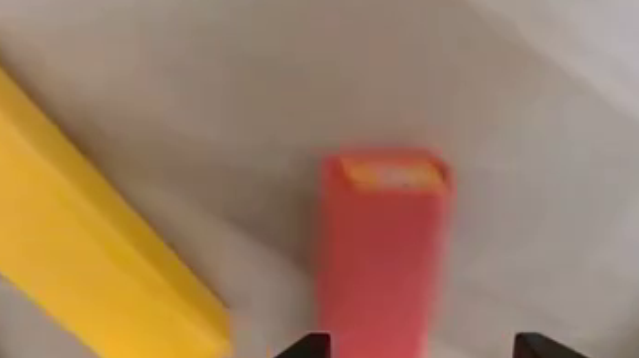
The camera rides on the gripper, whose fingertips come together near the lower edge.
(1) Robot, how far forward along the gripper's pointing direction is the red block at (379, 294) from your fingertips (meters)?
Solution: around 0.014 m
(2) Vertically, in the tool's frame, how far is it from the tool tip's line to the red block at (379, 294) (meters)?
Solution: up: 0.005 m
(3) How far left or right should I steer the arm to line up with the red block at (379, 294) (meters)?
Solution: left: 0.010 m
